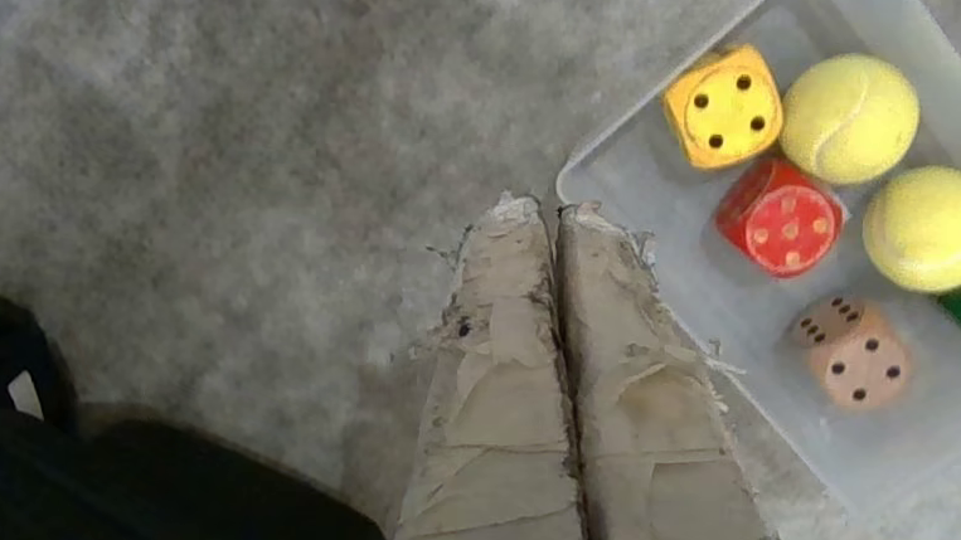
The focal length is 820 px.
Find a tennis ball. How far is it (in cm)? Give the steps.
Pixel: (849, 131)
Edges: (790, 89), (908, 148)
Apparent size = sqrt((908 - 790)**2 + (148 - 89)**2) = 132 px
True size ~ 6.1 cm
Depth = focal length * true size / apparent size = 820 * 6.1 / 132 = 37.9 cm
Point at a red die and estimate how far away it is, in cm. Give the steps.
Pixel: (776, 215)
Edges: (735, 182), (824, 254)
Apparent size = sqrt((824 - 735)**2 + (254 - 182)**2) = 114 px
True size ~ 5.8 cm
Depth = focal length * true size / apparent size = 820 * 5.8 / 114 = 41.7 cm
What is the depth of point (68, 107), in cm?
45.1
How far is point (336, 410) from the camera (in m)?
0.505
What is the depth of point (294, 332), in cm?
48.9
